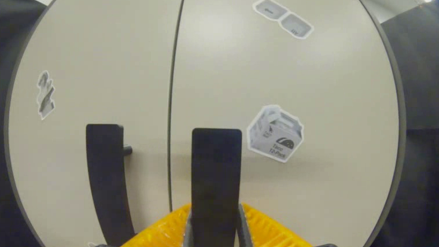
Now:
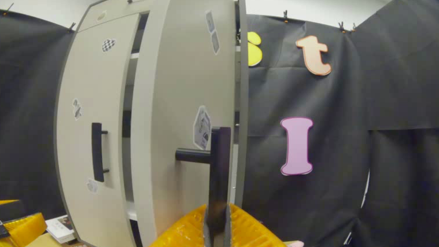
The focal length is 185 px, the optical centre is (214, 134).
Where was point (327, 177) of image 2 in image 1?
hidden
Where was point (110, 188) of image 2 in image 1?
hidden
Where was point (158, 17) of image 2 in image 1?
moved
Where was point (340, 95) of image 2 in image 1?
hidden
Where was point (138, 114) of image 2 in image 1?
moved
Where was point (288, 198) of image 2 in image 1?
hidden
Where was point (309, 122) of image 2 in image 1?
hidden
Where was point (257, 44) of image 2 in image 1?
hidden
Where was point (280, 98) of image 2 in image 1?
hidden
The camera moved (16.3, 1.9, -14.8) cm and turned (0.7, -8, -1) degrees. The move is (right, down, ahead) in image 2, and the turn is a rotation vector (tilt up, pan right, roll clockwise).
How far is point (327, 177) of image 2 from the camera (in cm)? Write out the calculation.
In image 1: hidden, so can't triangulate
Depth ≈ 75.8 cm
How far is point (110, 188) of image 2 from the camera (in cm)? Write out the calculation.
In image 1: hidden, so can't triangulate
Depth ≈ 32.7 cm
